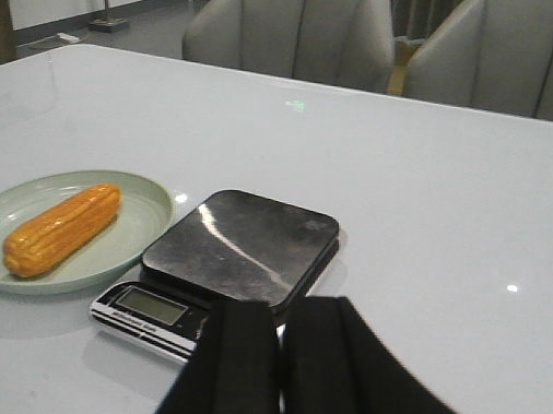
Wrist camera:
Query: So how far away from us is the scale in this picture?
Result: Maybe 45.7cm.
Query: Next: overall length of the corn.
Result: I'd say 12.4cm.
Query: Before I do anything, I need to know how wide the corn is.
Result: 4.5cm, roughly.
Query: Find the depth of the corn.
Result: 47.0cm or so.
